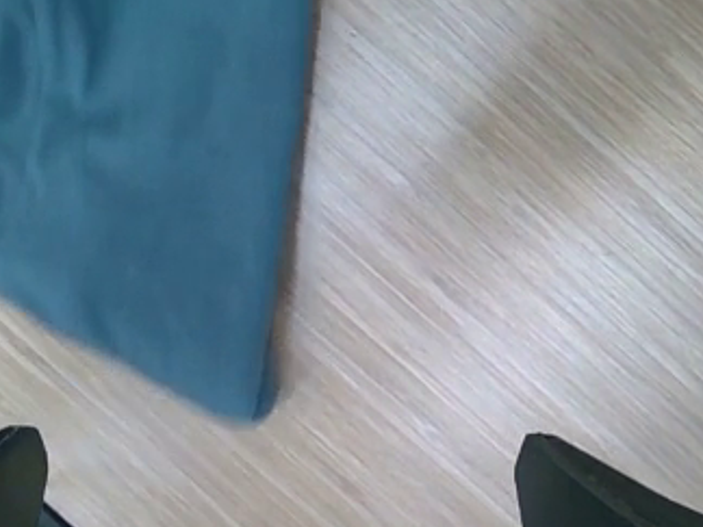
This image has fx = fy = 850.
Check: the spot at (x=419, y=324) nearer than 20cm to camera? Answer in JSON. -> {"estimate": false}
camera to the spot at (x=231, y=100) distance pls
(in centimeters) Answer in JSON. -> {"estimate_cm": 31.9}
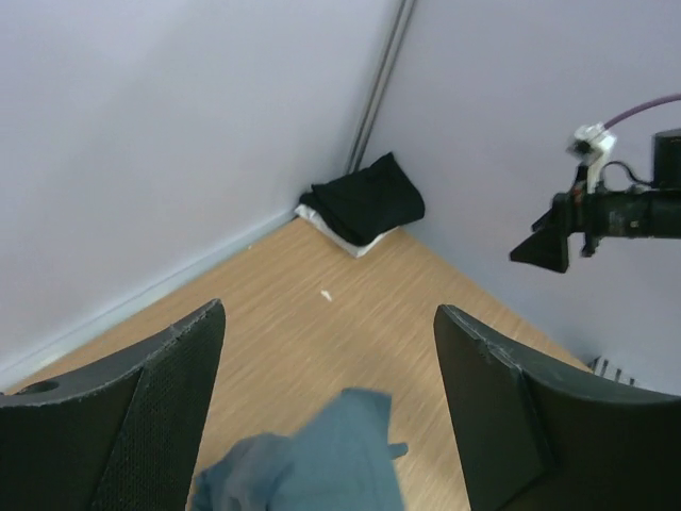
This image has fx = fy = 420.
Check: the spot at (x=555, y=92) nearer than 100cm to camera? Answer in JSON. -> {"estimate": true}
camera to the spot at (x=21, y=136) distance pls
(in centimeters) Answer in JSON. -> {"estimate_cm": 43.4}
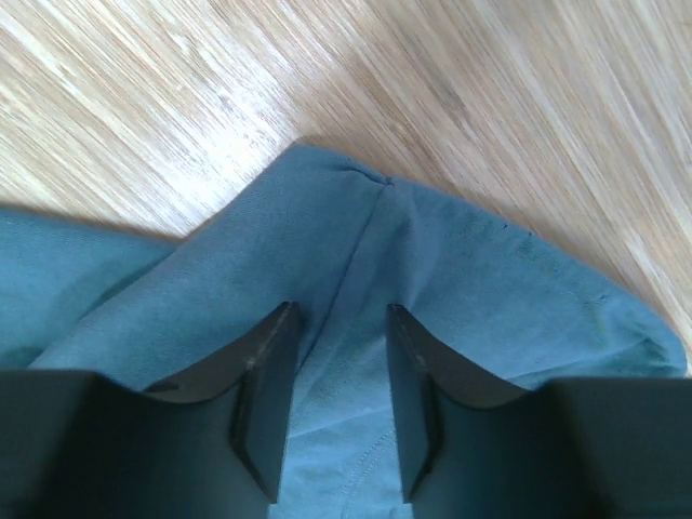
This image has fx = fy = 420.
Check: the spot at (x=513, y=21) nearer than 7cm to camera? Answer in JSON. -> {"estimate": false}
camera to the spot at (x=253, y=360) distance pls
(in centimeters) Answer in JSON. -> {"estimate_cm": 8.9}
